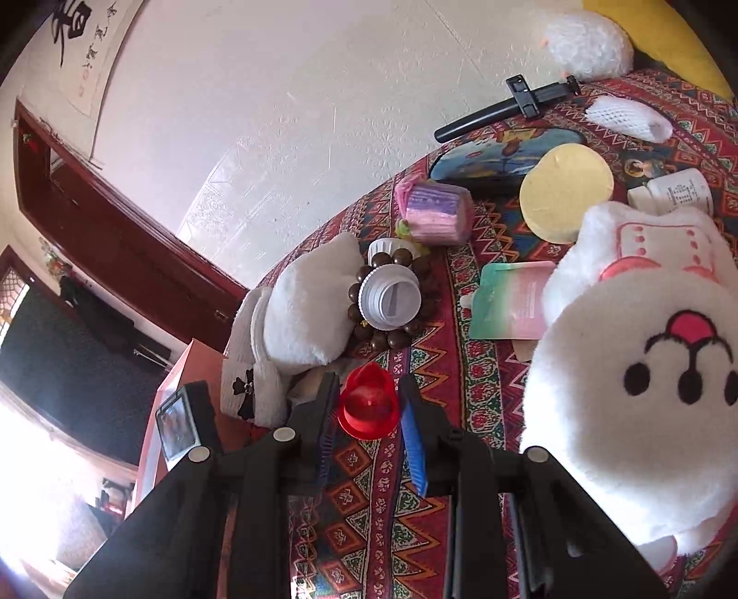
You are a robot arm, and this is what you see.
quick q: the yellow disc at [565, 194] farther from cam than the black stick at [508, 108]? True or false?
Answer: False.
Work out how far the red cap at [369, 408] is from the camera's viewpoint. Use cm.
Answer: From the viewpoint of this photo, the red cap at [369, 408] is 10.8 centimeters away.
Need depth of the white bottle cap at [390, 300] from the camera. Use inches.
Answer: The white bottle cap at [390, 300] has a depth from the camera of 9.8 inches.
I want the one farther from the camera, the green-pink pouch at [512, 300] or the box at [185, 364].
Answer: Of the green-pink pouch at [512, 300] and the box at [185, 364], the one with the larger depth is the box.
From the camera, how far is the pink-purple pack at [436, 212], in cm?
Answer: Seen from the camera, the pink-purple pack at [436, 212] lies at a depth of 25.7 centimeters.
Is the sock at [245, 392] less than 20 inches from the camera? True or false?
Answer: True.
